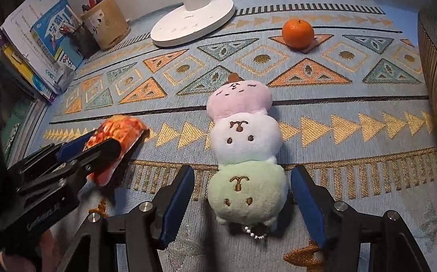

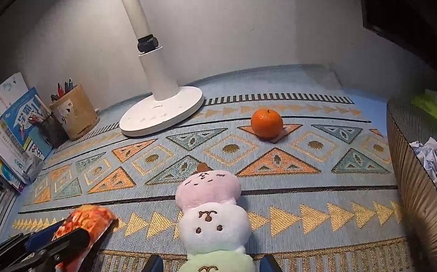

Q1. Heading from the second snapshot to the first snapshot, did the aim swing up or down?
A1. Down.

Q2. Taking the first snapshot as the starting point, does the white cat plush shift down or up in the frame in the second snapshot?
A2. Down.

